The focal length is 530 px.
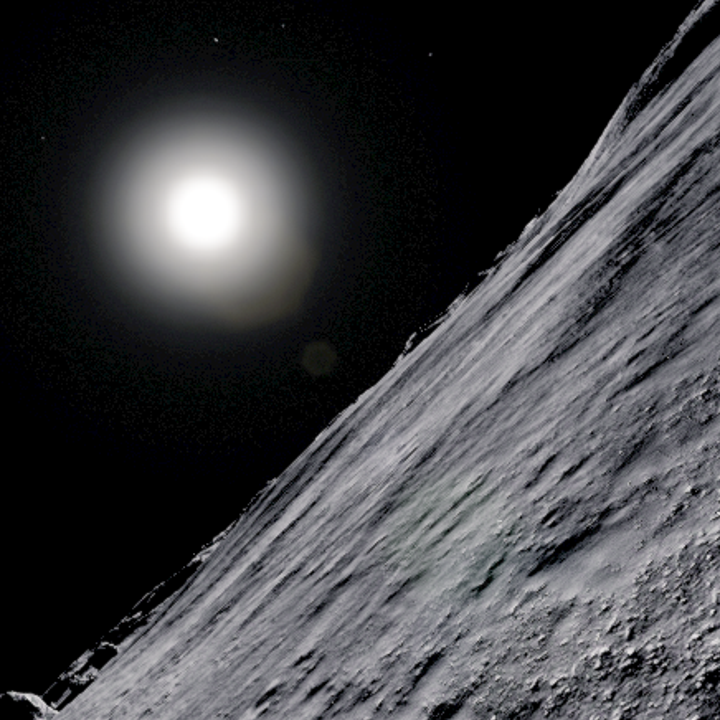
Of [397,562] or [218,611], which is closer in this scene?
[397,562]

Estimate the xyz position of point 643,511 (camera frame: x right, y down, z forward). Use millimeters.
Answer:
(3199, 1734, 5935)

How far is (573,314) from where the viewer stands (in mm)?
17505

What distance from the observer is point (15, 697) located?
55.4 meters

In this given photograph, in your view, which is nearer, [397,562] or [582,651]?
[582,651]

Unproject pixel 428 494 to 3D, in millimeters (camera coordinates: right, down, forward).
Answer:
(1812, 3629, 13839)

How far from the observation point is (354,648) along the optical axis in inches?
357

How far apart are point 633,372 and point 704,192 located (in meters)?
10.8

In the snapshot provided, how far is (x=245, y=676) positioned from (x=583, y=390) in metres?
11.0

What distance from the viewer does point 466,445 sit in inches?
590

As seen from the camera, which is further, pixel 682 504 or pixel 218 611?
pixel 218 611

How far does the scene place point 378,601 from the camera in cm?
1005

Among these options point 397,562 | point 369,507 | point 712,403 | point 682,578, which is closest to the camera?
point 682,578

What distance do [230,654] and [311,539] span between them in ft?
26.4

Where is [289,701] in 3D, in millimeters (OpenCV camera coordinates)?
(-1304, 6352, 9321)

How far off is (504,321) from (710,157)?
12481 mm

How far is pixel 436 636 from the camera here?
7.12 meters

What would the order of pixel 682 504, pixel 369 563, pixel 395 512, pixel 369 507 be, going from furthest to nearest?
pixel 369 507 → pixel 395 512 → pixel 369 563 → pixel 682 504

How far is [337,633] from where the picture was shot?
10421 mm

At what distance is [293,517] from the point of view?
41.4 metres

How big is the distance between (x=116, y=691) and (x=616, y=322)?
44.7 m

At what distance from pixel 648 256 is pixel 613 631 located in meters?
14.0

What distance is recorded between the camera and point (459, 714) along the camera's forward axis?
17.5ft
